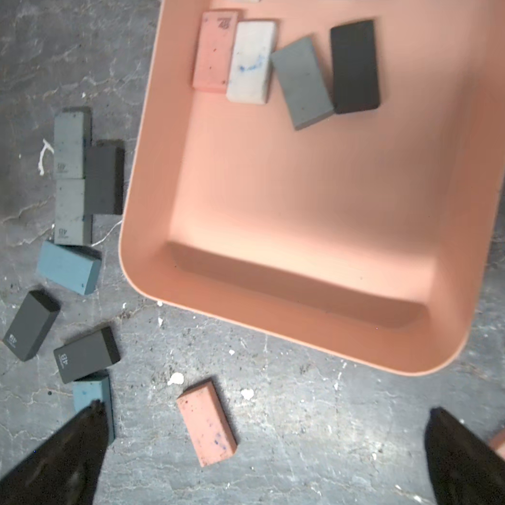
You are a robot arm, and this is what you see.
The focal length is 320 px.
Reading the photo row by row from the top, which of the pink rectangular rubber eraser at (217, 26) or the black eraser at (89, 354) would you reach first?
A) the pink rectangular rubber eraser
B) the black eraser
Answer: A) the pink rectangular rubber eraser
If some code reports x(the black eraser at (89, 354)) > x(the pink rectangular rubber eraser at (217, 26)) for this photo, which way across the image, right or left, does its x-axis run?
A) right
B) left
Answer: B) left
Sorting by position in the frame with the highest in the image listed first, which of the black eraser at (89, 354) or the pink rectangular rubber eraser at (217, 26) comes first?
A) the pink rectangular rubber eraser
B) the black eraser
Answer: A) the pink rectangular rubber eraser
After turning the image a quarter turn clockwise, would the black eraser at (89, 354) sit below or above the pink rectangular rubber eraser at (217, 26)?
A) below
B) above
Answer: B) above
